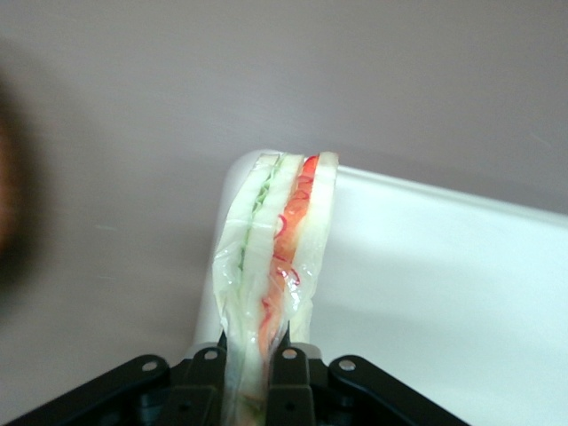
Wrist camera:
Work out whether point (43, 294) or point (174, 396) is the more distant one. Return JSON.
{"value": "point (43, 294)"}

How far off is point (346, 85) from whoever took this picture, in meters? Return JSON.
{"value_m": 0.274}

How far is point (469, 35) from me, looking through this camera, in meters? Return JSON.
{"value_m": 0.271}

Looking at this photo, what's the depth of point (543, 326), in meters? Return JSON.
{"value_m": 0.289}

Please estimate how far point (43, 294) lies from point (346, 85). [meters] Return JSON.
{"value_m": 0.305}

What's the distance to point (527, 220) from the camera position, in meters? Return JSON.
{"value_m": 0.282}

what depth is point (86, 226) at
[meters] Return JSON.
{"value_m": 0.283}

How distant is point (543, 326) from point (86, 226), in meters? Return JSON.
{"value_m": 0.392}

